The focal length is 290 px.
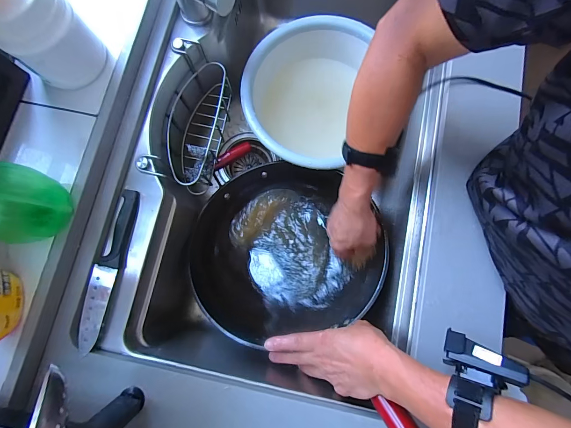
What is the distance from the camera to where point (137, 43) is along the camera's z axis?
17.84 inches

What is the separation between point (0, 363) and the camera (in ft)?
1.167

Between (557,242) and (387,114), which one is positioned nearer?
(557,242)

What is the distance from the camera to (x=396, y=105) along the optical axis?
324 mm

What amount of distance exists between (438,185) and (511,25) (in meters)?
0.236

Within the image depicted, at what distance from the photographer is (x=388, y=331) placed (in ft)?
1.430

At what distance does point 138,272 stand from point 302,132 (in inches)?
17.86

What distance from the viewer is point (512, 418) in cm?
24.6

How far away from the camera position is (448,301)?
0.381 meters

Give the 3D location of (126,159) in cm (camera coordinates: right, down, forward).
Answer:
(-24.5, -8.4, 44.5)

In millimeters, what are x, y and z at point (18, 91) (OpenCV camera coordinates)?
(-396, -181, 426)

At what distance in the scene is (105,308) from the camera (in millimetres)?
403

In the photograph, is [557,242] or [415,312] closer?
[557,242]

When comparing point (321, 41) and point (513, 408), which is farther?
point (321, 41)

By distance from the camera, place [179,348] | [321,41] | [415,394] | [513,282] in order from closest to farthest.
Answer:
[415,394], [513,282], [179,348], [321,41]

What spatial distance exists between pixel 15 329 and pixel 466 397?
0.512m

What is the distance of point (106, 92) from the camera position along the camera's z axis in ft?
1.398

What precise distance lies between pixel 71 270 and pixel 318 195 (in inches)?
16.05

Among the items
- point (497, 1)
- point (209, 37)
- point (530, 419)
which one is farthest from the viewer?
point (209, 37)

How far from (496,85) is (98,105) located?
60.0 cm

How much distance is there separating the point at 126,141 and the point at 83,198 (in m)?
0.106

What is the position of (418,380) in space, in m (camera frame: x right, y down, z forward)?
(0.139, 0.174, 0.301)

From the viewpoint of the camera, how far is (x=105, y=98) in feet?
1.395
